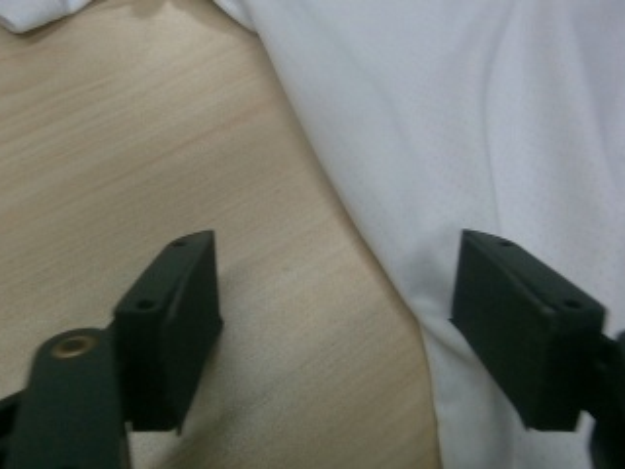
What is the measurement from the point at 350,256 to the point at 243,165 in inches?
1.75

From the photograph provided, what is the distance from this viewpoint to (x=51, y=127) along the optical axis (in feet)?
0.433

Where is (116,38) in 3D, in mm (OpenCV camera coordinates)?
(-73, -73, 154)

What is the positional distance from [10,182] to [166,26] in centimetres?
8.2

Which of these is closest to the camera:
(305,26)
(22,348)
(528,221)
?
(22,348)

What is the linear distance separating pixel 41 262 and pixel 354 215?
0.088 metres

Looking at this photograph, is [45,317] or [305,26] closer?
[45,317]

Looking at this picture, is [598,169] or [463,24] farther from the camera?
[463,24]

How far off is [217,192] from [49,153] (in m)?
0.054

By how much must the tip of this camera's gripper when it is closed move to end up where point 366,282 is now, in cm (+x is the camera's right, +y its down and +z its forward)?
(1.0, 0.6, 0.4)

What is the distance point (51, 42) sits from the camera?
149 millimetres

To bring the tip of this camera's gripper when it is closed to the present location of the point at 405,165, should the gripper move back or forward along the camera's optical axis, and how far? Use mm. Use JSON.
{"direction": "forward", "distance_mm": 23}

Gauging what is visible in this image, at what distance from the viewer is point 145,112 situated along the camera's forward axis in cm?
13.9

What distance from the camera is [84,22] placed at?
0.156 meters

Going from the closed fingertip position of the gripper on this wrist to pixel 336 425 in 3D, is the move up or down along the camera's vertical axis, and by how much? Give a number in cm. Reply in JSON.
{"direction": "down", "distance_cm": 3.7}

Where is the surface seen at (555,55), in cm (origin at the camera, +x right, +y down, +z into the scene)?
(9.7, -7.2, 17.2)

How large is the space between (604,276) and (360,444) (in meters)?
0.086

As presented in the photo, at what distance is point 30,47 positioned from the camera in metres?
0.147

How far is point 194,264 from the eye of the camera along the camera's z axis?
7.9cm

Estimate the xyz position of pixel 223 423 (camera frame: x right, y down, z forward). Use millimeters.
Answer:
(-21, 44, 98)

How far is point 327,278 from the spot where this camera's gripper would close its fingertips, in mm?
6

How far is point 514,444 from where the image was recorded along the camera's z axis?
0.315 feet

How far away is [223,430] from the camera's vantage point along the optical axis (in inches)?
3.82

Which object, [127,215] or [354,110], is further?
[354,110]

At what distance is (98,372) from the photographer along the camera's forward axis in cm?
5.9

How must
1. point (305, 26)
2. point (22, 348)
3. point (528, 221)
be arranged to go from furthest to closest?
point (305, 26), point (528, 221), point (22, 348)
